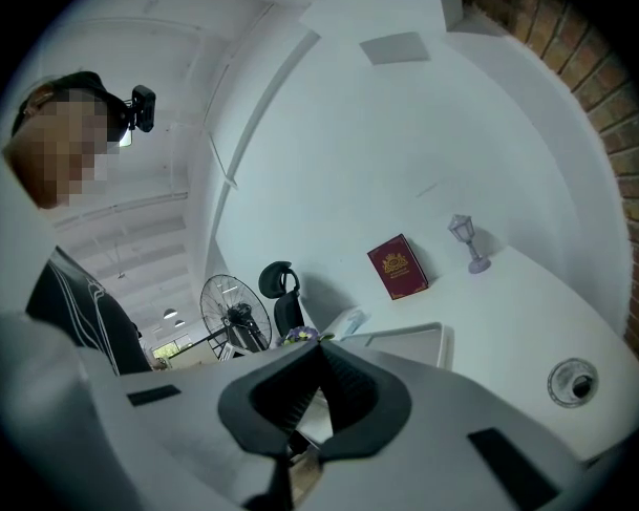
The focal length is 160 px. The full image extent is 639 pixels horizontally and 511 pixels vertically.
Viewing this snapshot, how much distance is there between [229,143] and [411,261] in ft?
5.061

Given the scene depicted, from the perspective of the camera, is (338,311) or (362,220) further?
(338,311)

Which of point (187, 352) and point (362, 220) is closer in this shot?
point (362, 220)

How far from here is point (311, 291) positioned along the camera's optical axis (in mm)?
963

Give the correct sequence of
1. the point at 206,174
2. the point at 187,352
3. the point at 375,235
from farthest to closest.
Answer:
1. the point at 187,352
2. the point at 206,174
3. the point at 375,235

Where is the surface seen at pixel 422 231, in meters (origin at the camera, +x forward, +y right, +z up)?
(0.507, 0.368, 0.088)

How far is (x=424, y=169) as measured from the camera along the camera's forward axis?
17.51 inches

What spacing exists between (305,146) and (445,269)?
831 millimetres

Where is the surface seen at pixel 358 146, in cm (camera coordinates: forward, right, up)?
(56.3, 15.5, 44.5)

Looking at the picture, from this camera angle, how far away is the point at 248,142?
988 mm

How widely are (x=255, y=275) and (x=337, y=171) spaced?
44.65 inches

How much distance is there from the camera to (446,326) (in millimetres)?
275

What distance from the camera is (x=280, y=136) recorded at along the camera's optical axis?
31.28 inches

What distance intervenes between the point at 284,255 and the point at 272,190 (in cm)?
42.6

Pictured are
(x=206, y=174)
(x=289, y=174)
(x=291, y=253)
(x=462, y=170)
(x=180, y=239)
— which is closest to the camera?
(x=462, y=170)

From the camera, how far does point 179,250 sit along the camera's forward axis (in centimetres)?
326.1

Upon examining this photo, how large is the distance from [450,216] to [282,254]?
92.1cm

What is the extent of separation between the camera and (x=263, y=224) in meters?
1.089

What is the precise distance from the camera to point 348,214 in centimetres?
67.4

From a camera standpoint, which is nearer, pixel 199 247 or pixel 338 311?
pixel 338 311

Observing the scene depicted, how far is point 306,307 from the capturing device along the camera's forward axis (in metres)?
1.035

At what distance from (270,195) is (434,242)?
939 millimetres

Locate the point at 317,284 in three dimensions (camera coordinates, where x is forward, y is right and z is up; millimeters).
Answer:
(913, -13, -171)
